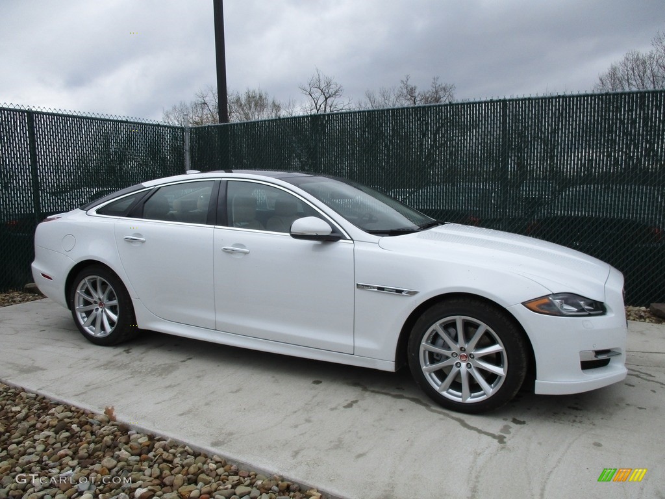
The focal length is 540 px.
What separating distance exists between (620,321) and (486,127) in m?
3.79

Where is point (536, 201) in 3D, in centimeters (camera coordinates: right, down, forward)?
(237, -56, 632)

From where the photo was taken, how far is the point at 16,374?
4.15 m

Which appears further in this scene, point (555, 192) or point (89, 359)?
point (555, 192)

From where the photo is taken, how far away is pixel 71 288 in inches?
193

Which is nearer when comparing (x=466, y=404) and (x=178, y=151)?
(x=466, y=404)

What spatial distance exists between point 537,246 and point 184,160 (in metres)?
6.73

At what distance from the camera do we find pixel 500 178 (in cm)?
648

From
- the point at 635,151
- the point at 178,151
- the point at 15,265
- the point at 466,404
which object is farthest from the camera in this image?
the point at 178,151

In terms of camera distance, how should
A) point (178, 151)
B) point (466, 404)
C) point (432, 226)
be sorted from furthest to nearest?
point (178, 151) → point (432, 226) → point (466, 404)

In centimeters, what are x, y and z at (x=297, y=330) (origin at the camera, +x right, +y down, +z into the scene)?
(-25, 58, 388)

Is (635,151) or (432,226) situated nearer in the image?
(432,226)

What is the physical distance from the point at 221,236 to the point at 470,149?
3.74m

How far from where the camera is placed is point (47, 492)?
8.96ft

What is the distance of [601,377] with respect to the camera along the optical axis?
3209mm

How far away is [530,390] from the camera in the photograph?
379 cm

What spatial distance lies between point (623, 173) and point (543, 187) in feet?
2.71

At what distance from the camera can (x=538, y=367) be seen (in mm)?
3205

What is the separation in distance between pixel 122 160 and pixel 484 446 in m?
6.89

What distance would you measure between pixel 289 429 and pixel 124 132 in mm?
6334

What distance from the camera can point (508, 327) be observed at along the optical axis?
321 centimetres

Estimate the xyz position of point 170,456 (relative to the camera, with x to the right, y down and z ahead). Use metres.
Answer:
(-0.89, 1.13, 2.97)

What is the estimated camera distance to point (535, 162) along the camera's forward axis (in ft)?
20.7
